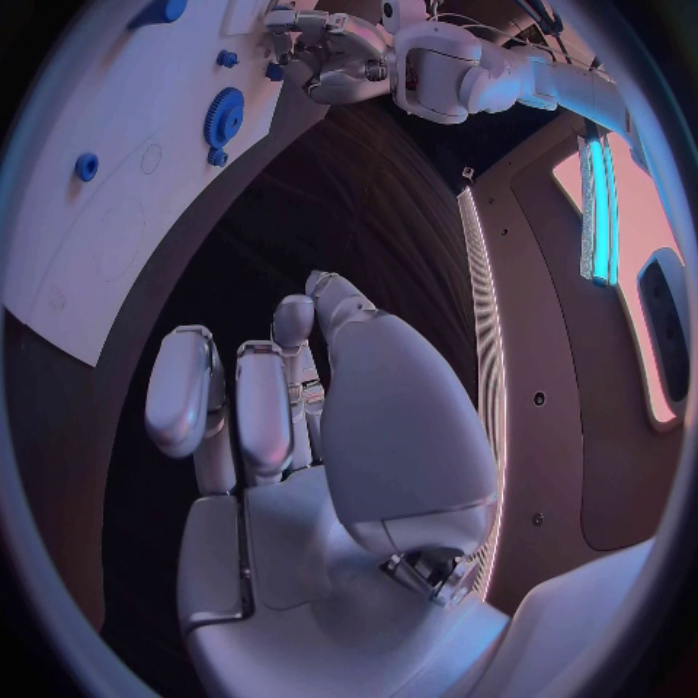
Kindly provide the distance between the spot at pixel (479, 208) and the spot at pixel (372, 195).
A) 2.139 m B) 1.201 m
A) 2.139 m
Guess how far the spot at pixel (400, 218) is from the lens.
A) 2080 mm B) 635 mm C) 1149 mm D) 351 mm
C) 1149 mm
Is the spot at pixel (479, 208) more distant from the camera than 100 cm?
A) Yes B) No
A) Yes
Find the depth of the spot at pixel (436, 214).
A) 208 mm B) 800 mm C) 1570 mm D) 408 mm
C) 1570 mm
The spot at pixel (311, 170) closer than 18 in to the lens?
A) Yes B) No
B) No
